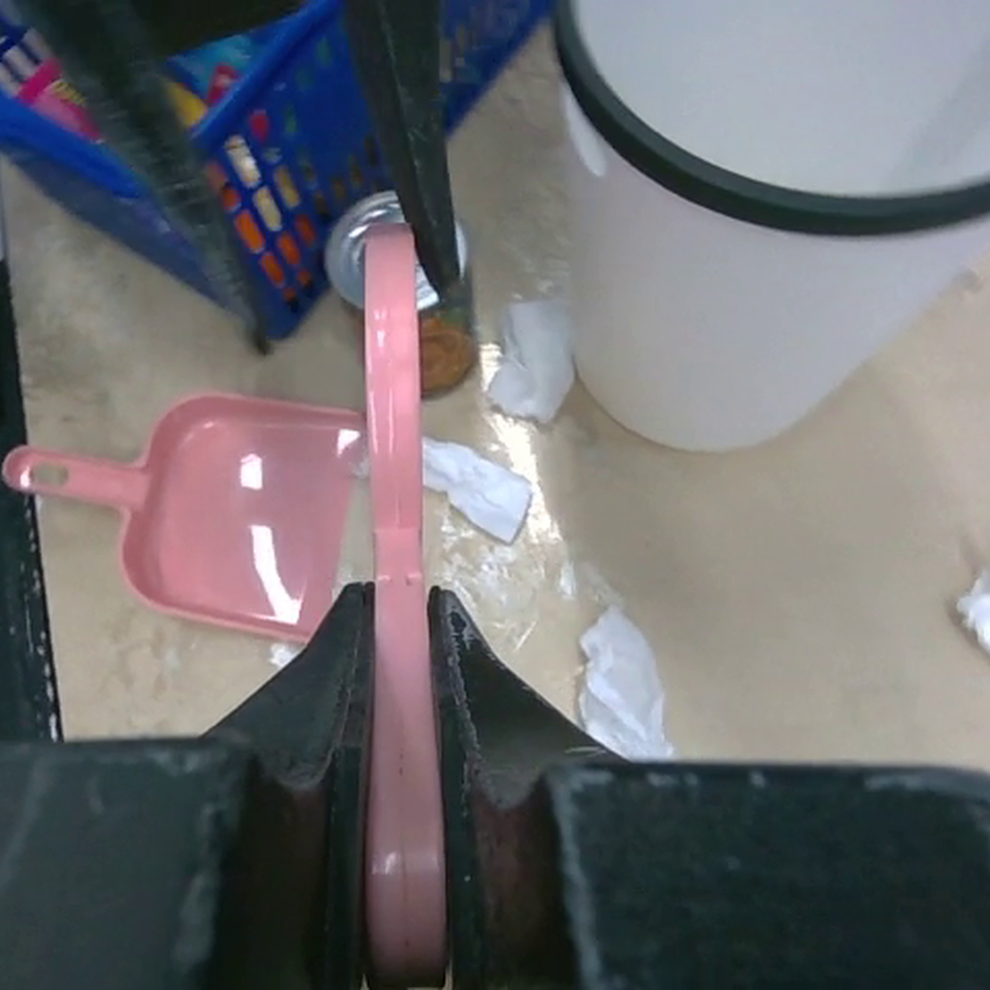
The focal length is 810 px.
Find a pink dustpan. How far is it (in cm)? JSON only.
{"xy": [229, 504], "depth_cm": 50.5}
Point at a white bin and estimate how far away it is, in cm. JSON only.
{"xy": [795, 170], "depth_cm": 41.9}
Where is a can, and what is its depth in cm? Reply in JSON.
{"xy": [446, 320], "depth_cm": 42.8}
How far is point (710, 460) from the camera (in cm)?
47.4
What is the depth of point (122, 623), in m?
0.49
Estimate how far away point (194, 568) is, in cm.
49.6
